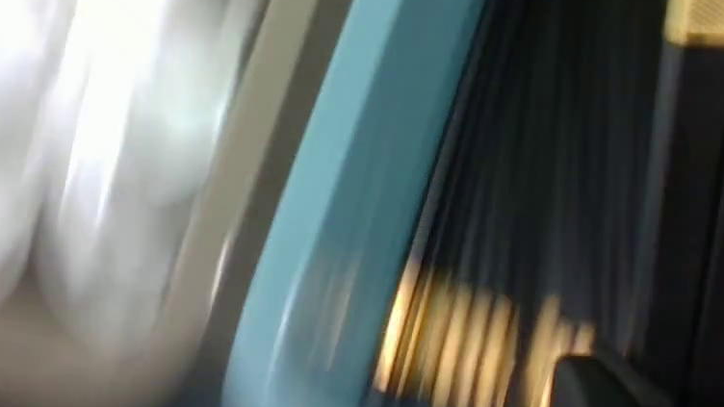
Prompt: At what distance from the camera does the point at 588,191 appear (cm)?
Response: 34.8

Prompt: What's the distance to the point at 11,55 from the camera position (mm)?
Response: 288

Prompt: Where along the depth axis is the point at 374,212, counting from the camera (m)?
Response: 0.310

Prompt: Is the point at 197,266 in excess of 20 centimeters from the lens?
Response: Yes

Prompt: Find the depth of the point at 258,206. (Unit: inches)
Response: 10.6

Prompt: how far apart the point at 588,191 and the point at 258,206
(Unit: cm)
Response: 14.6

